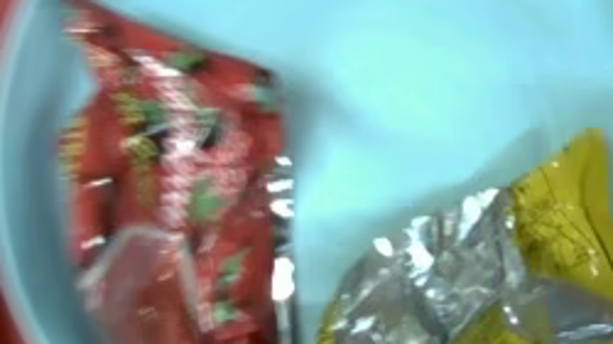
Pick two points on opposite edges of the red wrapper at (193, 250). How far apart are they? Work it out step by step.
Real span ≈ 4.6 cm
Edge pixels: (76, 255), (277, 247)
Span in the image = √((277 - 76)² + (255 - 247)²) = 201 px
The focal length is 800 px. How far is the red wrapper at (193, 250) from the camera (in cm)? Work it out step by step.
Distance from the camera = focal length × real span / span in the image = 800 × 4.6 / 201 = 18.3 cm
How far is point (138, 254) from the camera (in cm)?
18.1
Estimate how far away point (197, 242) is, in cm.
18.8
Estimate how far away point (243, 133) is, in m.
0.19
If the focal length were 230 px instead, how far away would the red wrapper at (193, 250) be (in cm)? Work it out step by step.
Distance from the camera = focal length × real span / span in the image = 230 × 4.6 / 201 = 5.3 cm
